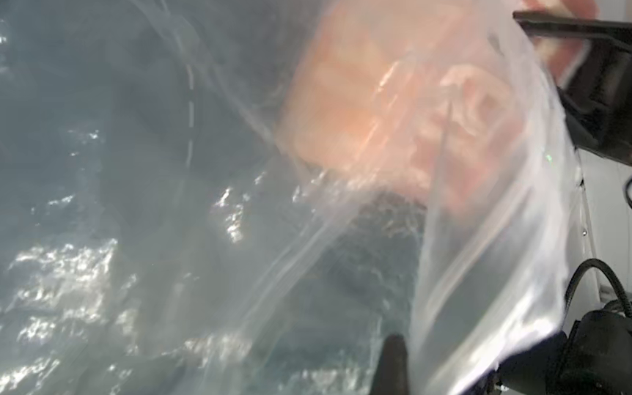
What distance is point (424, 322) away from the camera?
0.311 feet

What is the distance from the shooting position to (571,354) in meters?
0.45

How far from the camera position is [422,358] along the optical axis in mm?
90

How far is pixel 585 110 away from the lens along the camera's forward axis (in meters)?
0.23

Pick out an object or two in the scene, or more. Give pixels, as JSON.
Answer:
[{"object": "film", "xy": [55, 196]}, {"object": "towel", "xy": [399, 61]}]

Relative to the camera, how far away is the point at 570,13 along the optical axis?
258 millimetres

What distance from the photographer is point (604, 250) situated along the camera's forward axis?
0.75 m
